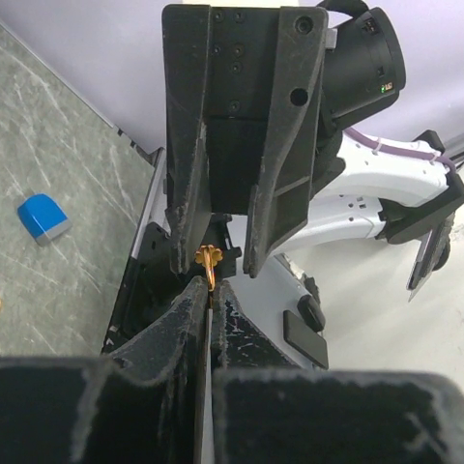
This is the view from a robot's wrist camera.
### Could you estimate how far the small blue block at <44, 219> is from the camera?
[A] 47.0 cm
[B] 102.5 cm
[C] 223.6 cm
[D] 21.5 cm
[A]

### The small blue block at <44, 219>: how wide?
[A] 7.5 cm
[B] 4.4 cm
[B]

